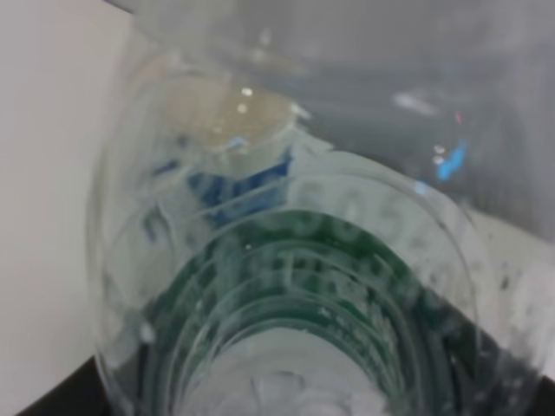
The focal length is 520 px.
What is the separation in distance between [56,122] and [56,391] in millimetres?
322

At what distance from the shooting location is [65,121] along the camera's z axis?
0.376 m

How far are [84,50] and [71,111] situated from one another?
0.069 m

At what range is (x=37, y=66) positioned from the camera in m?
0.411

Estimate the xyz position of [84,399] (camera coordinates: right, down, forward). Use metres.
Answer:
(-0.037, 0.036, 0.101)

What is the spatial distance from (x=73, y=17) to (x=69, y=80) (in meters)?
0.080

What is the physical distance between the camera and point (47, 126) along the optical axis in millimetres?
373

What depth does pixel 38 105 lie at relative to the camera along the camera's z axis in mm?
386

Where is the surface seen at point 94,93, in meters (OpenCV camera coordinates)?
(-0.135, -0.088, 0.393)

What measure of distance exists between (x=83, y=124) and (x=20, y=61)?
0.094 meters

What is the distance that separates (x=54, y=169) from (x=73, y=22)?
16.2cm

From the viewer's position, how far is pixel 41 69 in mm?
409

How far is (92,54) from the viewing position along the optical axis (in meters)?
0.419

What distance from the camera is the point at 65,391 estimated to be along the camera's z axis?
9.5 centimetres

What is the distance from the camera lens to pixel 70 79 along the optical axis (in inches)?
15.84

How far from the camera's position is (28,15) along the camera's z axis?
1.473 ft

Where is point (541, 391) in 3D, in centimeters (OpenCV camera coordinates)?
(4.9, 3.3, 9.7)
